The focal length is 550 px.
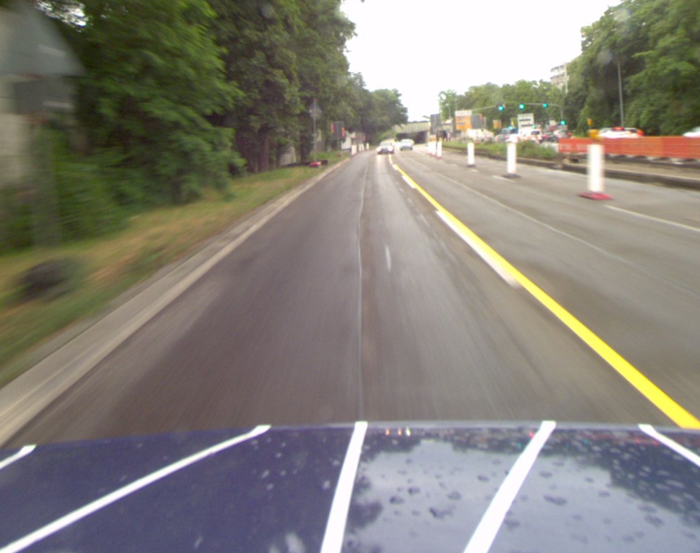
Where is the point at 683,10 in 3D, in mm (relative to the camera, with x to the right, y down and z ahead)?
(28119, -21906, 42000)

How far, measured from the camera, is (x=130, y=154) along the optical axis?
13.7m

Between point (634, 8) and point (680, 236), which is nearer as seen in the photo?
point (680, 236)

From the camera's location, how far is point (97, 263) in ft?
24.8

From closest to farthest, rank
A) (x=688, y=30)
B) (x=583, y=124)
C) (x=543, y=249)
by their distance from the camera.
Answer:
1. (x=543, y=249)
2. (x=688, y=30)
3. (x=583, y=124)

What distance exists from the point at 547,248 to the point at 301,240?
13.1ft

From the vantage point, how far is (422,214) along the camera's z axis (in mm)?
11877

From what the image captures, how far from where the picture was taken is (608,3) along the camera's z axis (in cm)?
5774

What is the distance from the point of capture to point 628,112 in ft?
191

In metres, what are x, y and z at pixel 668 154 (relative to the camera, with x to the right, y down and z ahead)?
(14.86, -5.67, 24.88)

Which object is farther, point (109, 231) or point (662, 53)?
point (662, 53)

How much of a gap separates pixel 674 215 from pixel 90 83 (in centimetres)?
1235

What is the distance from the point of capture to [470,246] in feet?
27.6

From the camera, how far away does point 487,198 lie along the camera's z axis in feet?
47.4

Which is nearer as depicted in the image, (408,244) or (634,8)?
(408,244)

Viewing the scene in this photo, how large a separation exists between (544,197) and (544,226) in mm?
4304

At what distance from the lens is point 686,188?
49.3 feet

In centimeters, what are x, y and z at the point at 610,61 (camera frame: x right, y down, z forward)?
(3216, -2607, 6338)

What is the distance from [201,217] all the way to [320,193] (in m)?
6.64

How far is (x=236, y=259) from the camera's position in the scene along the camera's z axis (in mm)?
8335

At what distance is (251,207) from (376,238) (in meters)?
4.13

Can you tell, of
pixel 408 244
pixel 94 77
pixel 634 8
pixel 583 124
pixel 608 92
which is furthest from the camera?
pixel 583 124

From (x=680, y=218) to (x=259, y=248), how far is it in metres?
7.55
